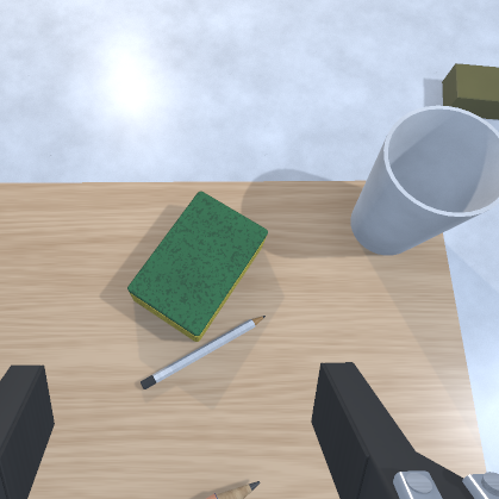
Seen from the camera, the sponge located at 198,266 lies at a depth of 14 inches.
The horizontal and vertical correction to target the cup is 8 inches to the right and 0 inches up.
From the hand's current position, the sponge located at 198,266 is to the right.
The gripper-frame move from the fingertips to point 126,450 is 2 inches to the left, 7 inches down and 6 inches forward.
From the hand's current position, the pencil located at 200,353 is to the right.
